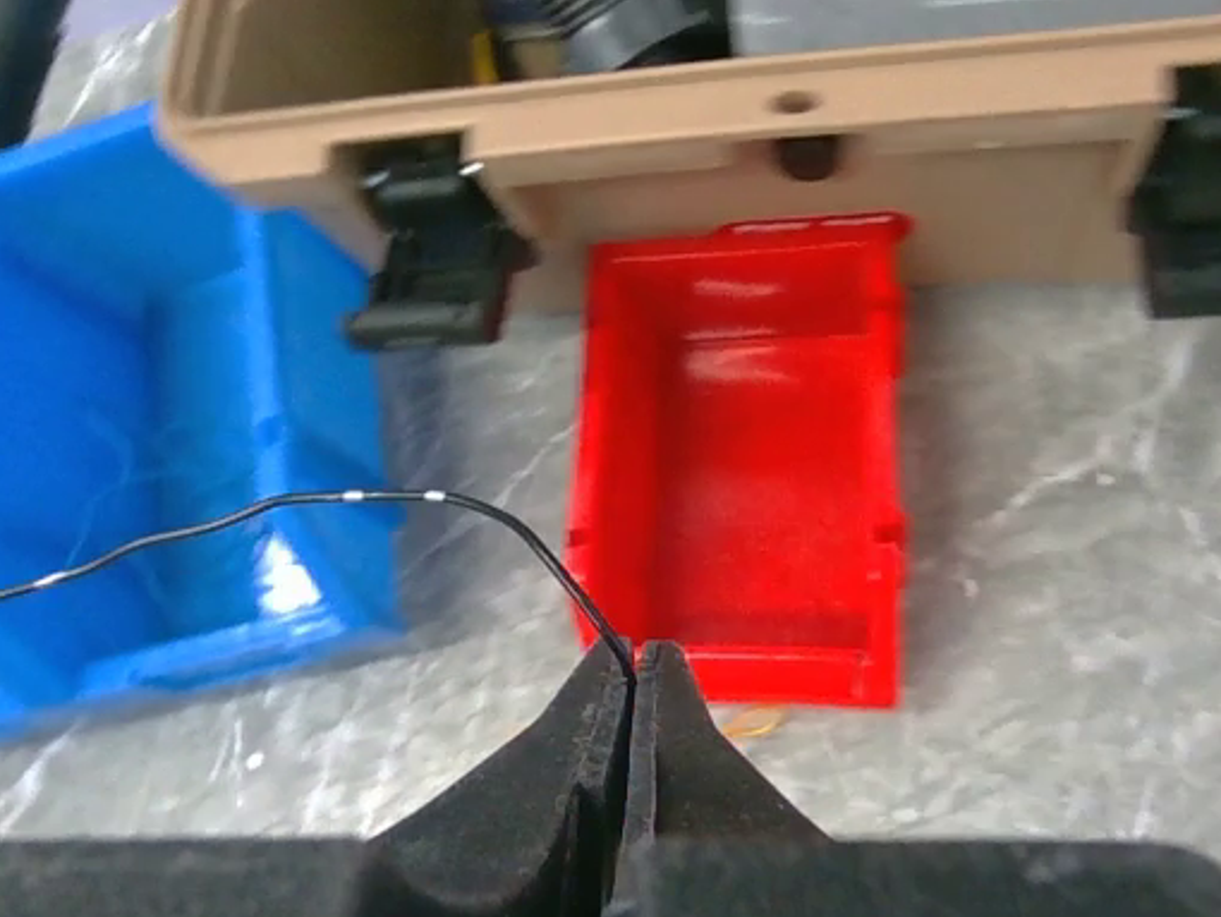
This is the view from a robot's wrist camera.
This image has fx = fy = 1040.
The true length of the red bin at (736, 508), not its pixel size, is 7.3 inches.
